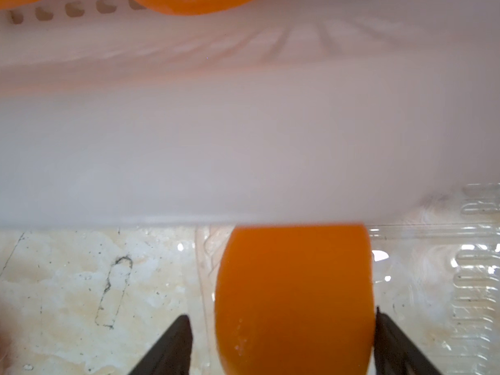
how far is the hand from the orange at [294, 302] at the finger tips Looks like 0.6 in.
